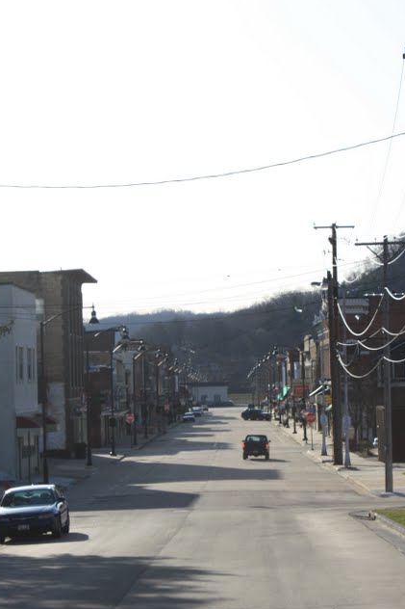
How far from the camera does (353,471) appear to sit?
59929 millimetres

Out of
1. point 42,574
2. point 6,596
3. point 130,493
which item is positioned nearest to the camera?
point 6,596

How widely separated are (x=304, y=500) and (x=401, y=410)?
28.8m

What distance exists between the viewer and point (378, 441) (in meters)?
68.6

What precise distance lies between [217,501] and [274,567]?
21.6 m

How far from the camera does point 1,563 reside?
25386 mm

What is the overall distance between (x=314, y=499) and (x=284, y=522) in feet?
34.2

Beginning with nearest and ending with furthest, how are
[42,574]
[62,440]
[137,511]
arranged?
1. [42,574]
2. [137,511]
3. [62,440]

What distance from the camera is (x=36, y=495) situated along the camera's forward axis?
3253 centimetres

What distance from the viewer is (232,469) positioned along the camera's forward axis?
2535 inches

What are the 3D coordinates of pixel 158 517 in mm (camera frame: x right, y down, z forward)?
(-1421, 6826, 36855)

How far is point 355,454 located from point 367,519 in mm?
42013

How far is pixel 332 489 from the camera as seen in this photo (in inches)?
1939

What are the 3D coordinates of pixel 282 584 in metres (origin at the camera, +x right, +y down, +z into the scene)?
(1.32, 4.62, 18.91)

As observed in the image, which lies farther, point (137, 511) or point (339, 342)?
point (339, 342)

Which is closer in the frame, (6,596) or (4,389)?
(6,596)

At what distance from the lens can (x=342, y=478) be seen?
56.4 meters

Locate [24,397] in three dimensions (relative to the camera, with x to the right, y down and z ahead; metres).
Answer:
(-9.48, 4.95, 61.74)

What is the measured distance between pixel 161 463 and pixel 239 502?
29468 millimetres

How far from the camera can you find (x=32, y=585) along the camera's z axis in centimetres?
2042

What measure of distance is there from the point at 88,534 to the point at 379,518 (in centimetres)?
851

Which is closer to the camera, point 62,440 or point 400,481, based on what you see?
point 400,481

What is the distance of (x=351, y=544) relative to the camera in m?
26.3
